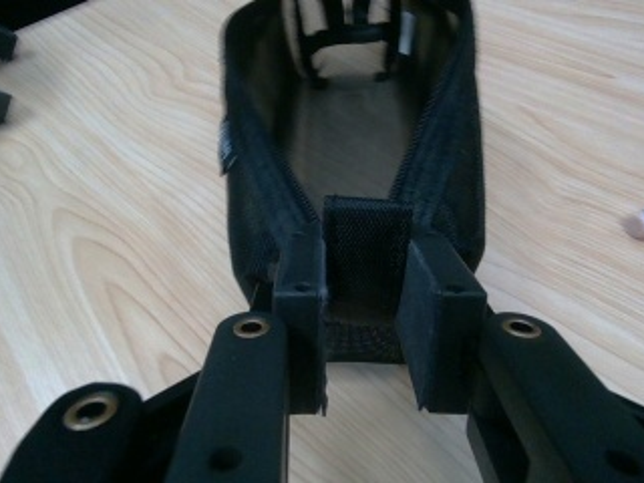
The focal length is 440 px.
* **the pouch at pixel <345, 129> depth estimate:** 24.0 centimetres
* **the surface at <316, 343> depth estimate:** 7.5 centimetres
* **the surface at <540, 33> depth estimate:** 29.4 centimetres
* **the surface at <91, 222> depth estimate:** 22.6 centimetres
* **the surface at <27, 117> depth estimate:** 29.5 centimetres
